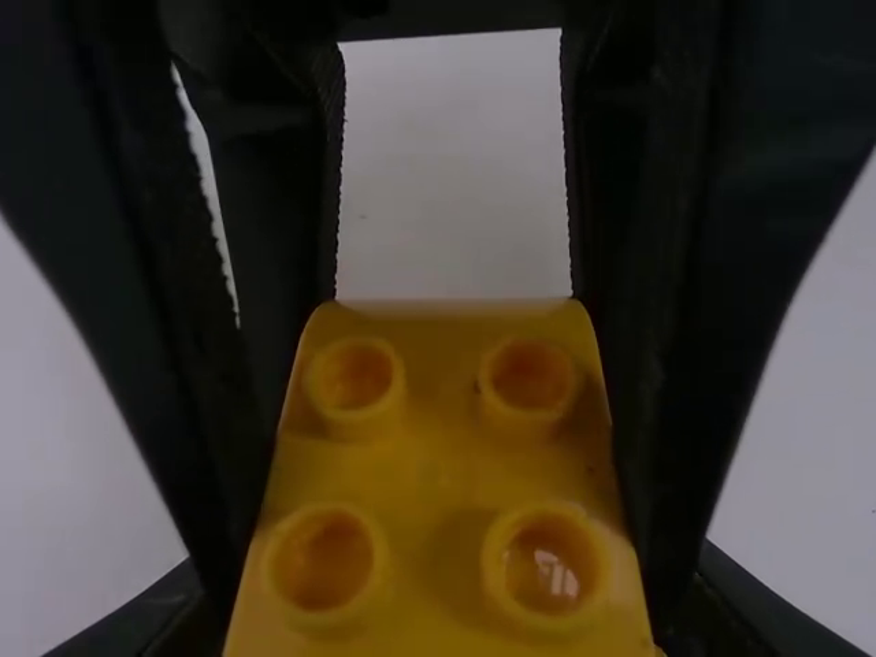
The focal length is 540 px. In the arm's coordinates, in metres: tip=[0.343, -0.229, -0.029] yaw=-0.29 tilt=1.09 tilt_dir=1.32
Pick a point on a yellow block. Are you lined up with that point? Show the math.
Yellow block: at (442, 519)
Spot straight below the gripper: (452, 527)
Gap right in the image ≈ 0.002 m
Gap up in the image ≈ -0.011 m
Image right, in the arm's axes = (cos(yaw), sin(yaw)) = (cos(-0.29), sin(-0.29)) = (0.958, -0.286)
Image up, in the arm's axes = (-sin(yaw), cos(yaw)) = (0.286, 0.958)
Move = gap right * image right + gap up * image up = 0.002 * (0.958, -0.286) + (-0.011) * (0.286, 0.958) = (-0.001, -0.011) m
Goal = tip + move = (0.343, -0.229) + (-0.001, -0.011) = (0.342, -0.240) m
Distance to move = sqrt((-0.001)^2 + (-0.011)^2) = 0.011 m
Lined up (within 0.02 m)? 0.011 < 0.02, so yes
